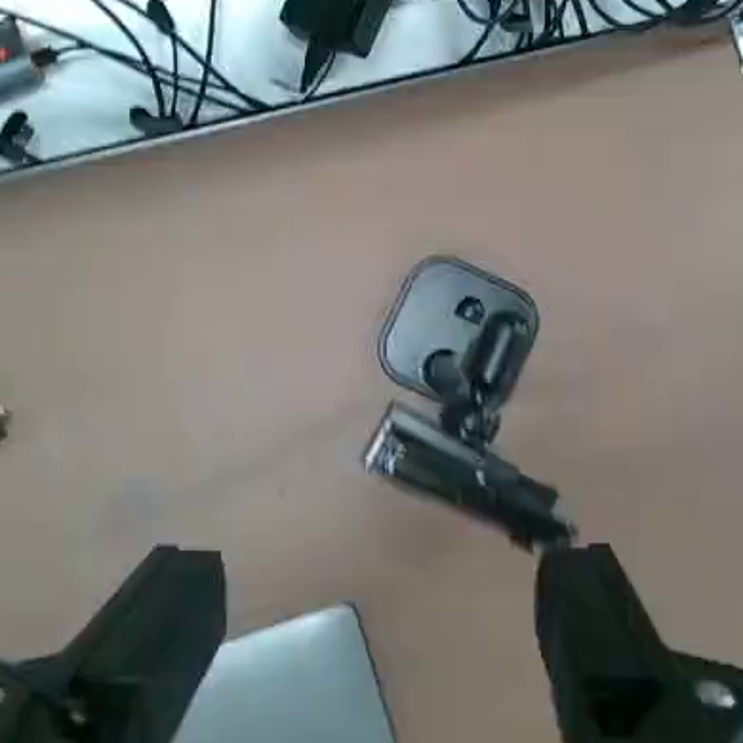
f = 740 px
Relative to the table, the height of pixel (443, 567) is 0 millimeters.
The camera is 657 millimeters above the table.
